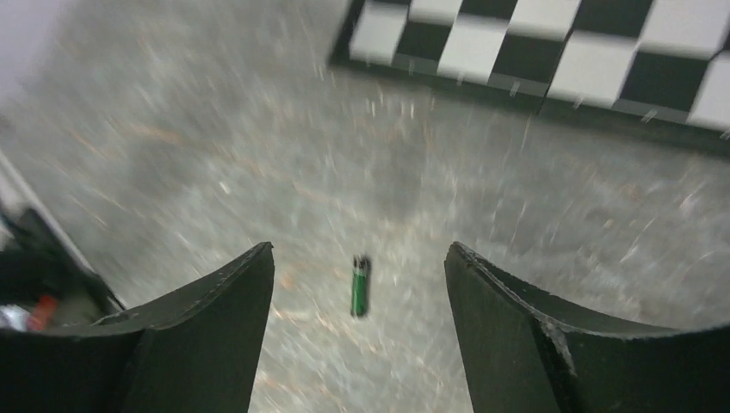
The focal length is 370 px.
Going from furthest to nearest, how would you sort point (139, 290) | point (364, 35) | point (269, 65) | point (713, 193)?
1. point (139, 290)
2. point (269, 65)
3. point (364, 35)
4. point (713, 193)

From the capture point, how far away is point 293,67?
12.73 inches

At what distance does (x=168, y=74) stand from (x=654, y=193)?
0.429 metres

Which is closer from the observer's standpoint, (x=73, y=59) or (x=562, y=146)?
(x=562, y=146)

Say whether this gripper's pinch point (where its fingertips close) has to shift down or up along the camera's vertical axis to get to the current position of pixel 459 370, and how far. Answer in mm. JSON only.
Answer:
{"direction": "down", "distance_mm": 89}

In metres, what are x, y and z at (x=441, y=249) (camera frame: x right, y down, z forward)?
(0.053, 0.029, 0.255)

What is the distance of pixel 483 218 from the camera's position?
9.73 inches

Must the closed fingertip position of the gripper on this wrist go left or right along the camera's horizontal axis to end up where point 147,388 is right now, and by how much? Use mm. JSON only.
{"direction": "left", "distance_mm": 35}

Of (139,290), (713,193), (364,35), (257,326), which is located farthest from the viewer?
(139,290)

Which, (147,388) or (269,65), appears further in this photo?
(269,65)

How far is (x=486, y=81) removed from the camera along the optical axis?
237mm

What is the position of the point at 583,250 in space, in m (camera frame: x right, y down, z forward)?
(0.133, 0.026, 0.223)

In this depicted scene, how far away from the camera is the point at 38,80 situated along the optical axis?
478 millimetres

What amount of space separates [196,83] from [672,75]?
0.376 meters

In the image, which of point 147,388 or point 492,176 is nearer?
point 147,388

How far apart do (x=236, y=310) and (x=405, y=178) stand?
187mm

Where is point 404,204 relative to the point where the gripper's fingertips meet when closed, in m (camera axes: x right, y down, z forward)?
(0.031, -0.019, 0.120)

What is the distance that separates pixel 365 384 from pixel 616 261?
0.180 m

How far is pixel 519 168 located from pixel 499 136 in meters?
0.026

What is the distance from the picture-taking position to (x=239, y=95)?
1.123 feet

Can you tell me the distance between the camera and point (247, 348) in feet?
0.373

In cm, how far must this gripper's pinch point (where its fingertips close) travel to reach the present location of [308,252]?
15.2

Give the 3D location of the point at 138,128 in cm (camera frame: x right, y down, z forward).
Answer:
(-23.8, -8.4, 39.1)

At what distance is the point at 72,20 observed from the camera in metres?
0.466

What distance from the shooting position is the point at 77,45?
454 millimetres

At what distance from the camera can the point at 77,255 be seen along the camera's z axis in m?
0.401

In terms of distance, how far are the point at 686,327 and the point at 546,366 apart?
0.197 metres
